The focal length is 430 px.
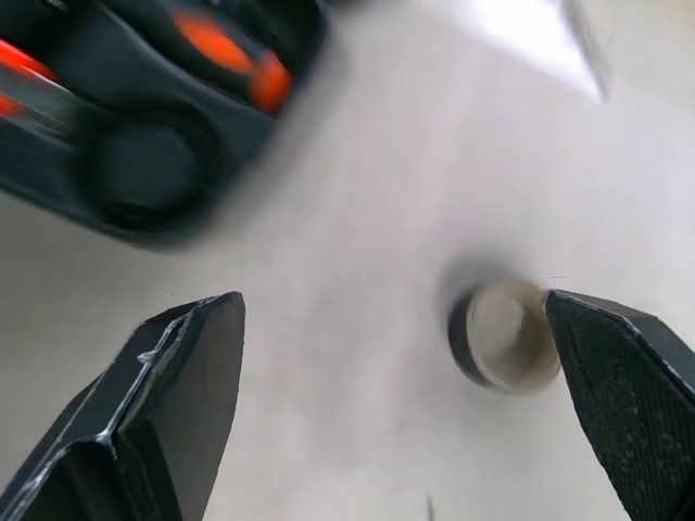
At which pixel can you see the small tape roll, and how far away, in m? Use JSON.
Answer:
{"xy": [502, 334], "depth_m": 0.192}

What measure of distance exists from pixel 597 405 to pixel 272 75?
0.176m

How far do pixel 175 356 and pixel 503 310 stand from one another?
0.163 meters

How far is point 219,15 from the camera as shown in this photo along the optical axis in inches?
7.28

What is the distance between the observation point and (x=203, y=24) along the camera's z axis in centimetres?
18.2

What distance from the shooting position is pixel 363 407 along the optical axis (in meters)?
0.173

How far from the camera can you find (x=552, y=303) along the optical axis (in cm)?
9.9

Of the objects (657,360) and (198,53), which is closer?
(657,360)

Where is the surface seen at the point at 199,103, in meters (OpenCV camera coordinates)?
(-0.060, -0.067, 0.179)

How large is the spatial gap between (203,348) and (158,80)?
0.471ft

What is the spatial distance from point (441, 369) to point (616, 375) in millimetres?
112

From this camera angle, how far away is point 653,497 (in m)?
0.066

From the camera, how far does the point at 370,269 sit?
0.616 feet

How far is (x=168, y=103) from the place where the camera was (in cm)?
17.6

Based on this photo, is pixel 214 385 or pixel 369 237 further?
pixel 369 237

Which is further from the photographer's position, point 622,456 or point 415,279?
point 415,279

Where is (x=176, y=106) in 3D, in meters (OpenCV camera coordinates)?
(-0.069, -0.064, 0.177)

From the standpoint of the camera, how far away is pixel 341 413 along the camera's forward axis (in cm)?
17.1
